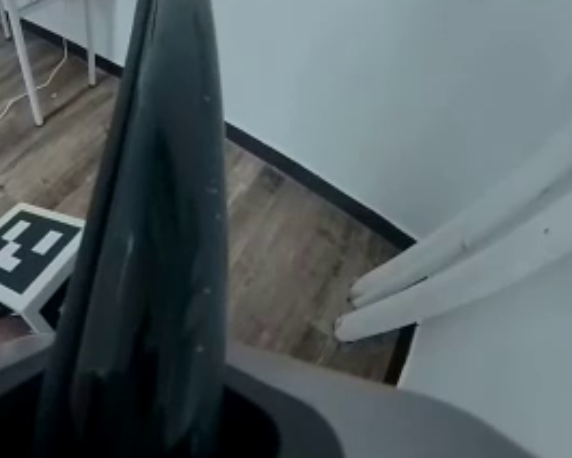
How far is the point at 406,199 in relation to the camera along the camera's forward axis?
1.32m

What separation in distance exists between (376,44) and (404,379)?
39.91 inches

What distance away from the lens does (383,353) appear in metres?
1.25

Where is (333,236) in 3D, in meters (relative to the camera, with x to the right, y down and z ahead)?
(0.186, 0.030, 1.381)

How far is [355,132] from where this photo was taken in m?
1.19

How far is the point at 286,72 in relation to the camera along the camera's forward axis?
109.1 cm

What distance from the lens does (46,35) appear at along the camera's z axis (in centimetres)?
124.9

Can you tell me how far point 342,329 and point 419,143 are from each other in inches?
25.47

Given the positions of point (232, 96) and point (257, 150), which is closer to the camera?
point (232, 96)

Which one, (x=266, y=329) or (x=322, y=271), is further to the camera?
(x=322, y=271)

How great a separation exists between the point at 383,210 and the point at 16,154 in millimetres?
1512

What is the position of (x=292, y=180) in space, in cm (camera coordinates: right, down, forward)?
(3.2, -20.2, 143.4)

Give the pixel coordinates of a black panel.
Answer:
[150, 197]

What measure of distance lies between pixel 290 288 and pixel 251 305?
0.16 meters

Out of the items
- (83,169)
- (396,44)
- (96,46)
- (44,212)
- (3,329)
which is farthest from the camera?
(96,46)

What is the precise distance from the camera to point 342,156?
1.28m

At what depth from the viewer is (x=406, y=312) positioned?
931 millimetres

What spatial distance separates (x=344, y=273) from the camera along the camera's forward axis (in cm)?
132.3
